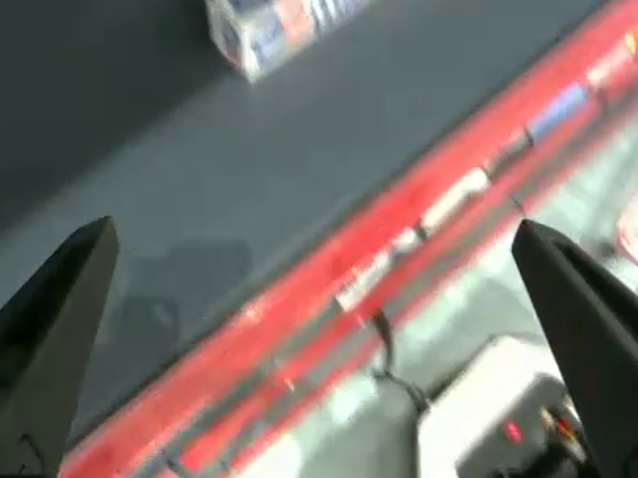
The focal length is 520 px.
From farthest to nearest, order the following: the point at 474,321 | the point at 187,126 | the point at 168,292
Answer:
the point at 474,321 → the point at 187,126 → the point at 168,292

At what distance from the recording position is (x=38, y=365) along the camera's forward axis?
82 millimetres

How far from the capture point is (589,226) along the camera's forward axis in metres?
1.360

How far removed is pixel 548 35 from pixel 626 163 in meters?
1.198

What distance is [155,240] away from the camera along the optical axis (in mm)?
306

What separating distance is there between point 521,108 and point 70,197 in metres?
0.300

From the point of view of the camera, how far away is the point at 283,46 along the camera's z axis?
0.343 metres

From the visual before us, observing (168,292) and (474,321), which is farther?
(474,321)

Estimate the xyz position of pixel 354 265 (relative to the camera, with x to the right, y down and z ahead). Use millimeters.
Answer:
(22, 17, 317)

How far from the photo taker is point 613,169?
138.1 centimetres

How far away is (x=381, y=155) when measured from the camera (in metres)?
0.329

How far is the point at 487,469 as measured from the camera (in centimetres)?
103.2

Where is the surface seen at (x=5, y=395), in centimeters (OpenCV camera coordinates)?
(-4.7, 2.3, 7.3)

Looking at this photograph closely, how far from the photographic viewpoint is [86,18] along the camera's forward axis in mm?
371

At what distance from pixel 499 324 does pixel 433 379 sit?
0.212 meters

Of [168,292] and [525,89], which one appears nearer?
[168,292]

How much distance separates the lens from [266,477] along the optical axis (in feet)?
3.514

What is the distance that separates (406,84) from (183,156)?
0.155 metres

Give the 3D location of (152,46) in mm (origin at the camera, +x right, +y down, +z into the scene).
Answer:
(-118, -137, 362)

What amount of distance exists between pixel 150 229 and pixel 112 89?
0.112m

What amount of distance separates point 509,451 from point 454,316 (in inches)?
12.35

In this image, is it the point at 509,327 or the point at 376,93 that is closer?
the point at 376,93

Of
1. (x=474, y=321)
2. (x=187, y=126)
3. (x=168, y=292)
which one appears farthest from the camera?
(x=474, y=321)
